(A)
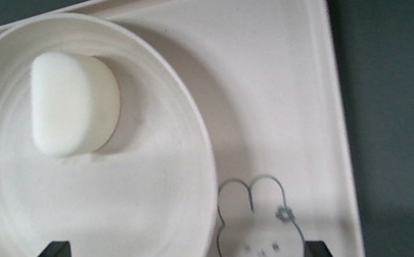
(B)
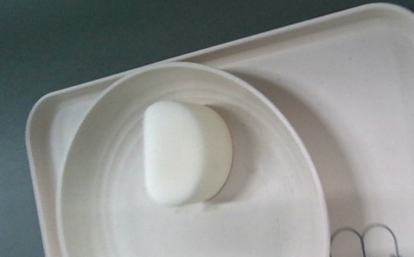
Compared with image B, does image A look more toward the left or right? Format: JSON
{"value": "right"}
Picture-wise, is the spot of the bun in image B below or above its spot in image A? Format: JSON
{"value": "below"}
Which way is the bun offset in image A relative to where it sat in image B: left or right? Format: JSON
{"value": "left"}
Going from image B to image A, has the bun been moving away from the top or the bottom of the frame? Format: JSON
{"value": "the bottom"}
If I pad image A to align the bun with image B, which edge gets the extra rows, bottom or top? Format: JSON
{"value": "top"}
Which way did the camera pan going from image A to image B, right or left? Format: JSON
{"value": "left"}
